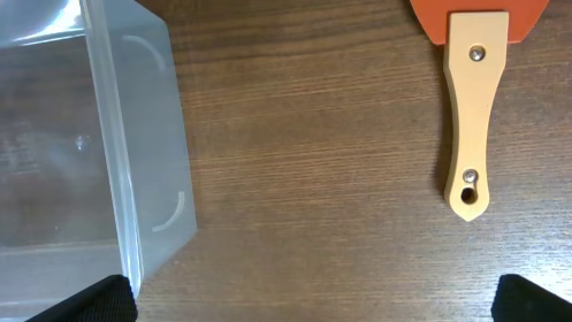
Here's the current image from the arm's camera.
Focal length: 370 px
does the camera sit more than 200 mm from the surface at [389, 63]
Yes.
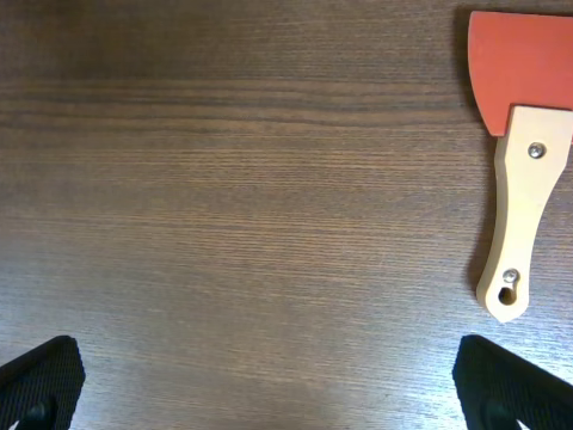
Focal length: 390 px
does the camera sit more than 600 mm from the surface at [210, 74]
No.
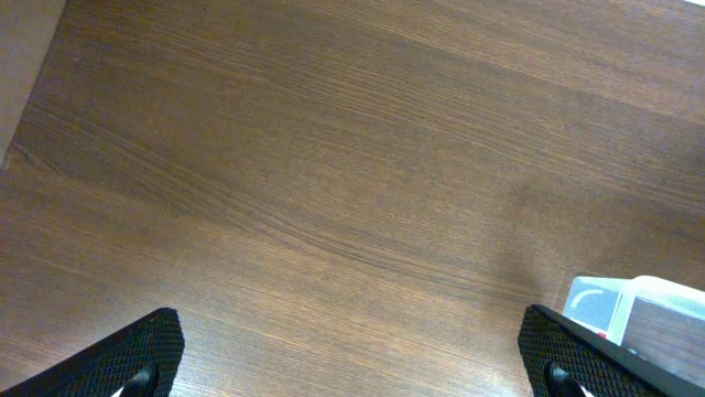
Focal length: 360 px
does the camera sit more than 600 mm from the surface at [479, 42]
No.
